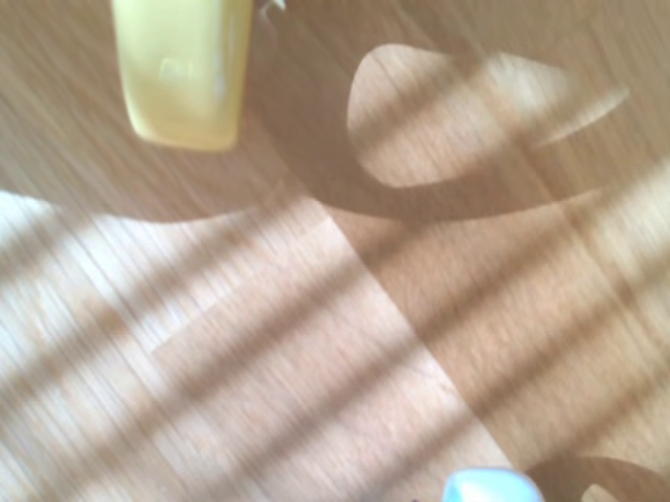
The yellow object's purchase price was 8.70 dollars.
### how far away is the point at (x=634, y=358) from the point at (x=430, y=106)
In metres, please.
0.084 meters

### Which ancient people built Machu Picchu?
The Inca

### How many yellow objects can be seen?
There is one yellow object.

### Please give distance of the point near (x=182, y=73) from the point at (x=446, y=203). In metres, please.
0.077 meters

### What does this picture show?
It shows a blurry close view of a wood-grain surface crossed by striped and curved shadows, with a smooth yellow object at the top and a pale blue one at the bottom edge.

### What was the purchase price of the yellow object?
It cost 8.70 dollars.

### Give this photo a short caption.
Sunlit wooden surface with shadows

